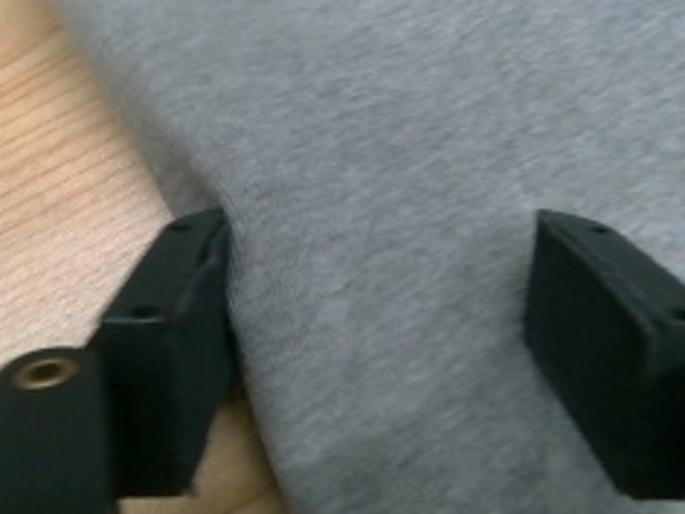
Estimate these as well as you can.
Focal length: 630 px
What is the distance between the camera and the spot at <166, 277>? about 76 millimeters
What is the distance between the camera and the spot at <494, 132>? about 106 millimeters
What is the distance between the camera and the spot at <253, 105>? about 102 millimeters
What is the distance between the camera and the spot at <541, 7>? about 120 millimeters
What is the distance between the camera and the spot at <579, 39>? about 117 millimeters
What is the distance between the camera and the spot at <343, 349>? about 92 millimeters
